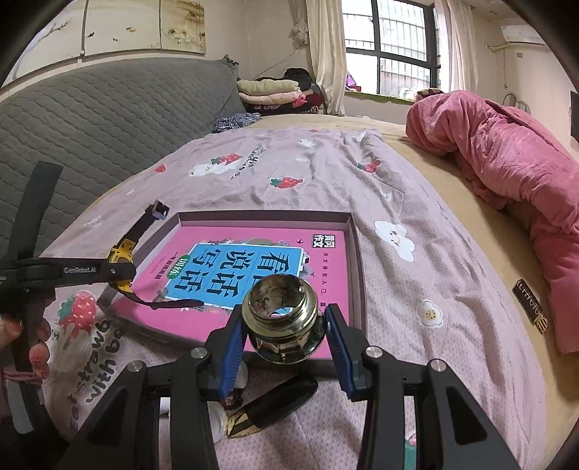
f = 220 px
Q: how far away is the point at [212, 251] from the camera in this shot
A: ~12.3 inches
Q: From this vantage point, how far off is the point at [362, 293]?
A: ~8.0 inches
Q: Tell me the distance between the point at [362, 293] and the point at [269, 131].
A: ~33.9 inches
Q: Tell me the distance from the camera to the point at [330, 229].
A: ~13.2 inches
